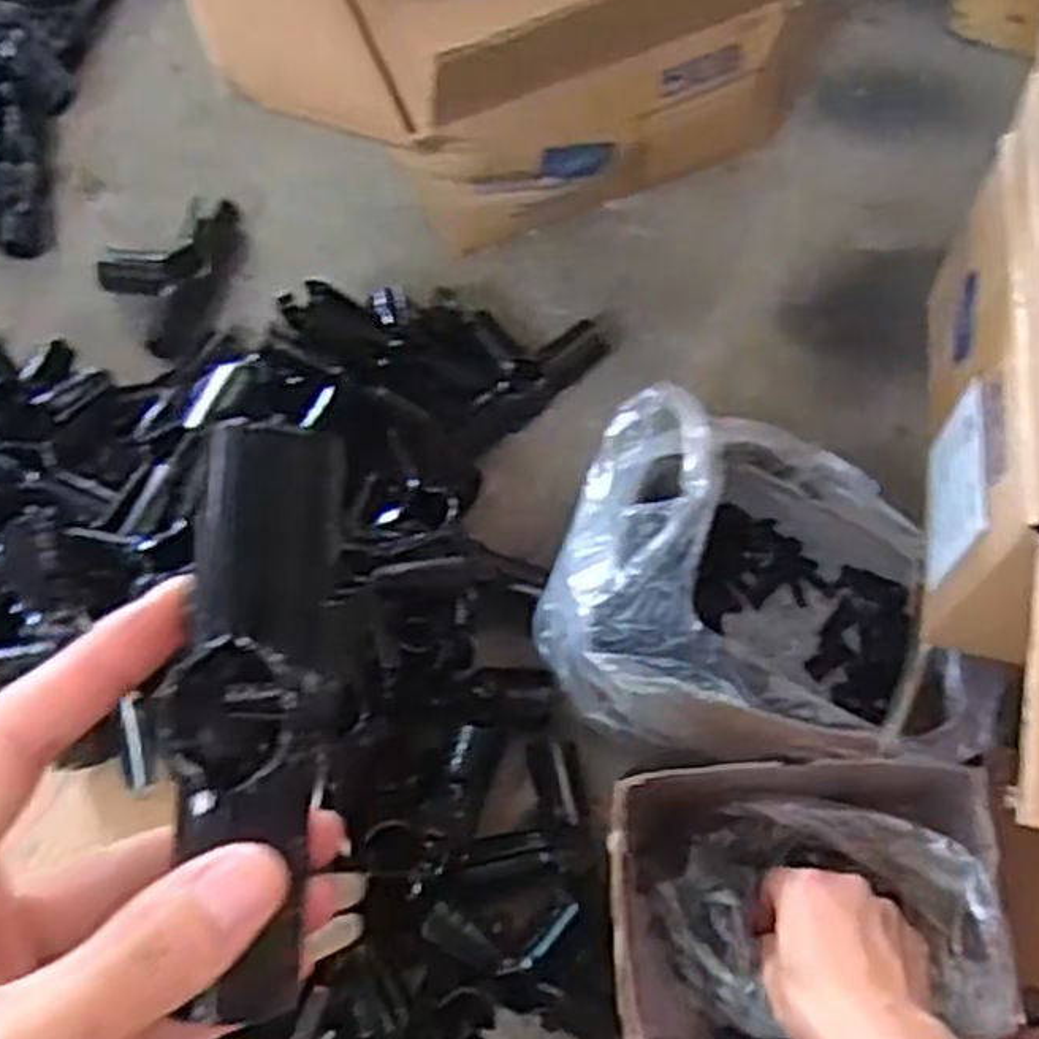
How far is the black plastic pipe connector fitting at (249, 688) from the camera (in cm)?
24.8
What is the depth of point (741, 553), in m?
0.607
